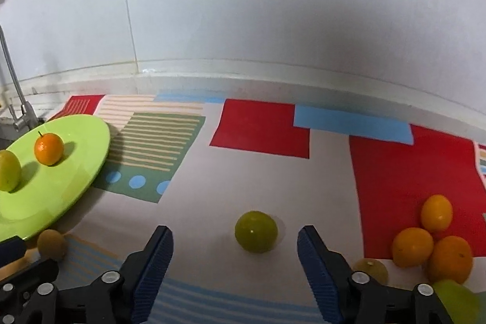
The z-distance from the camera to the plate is 19.8 cm.
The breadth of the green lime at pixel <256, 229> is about 2.9 cm.
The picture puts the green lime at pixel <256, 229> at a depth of 15.4 cm.
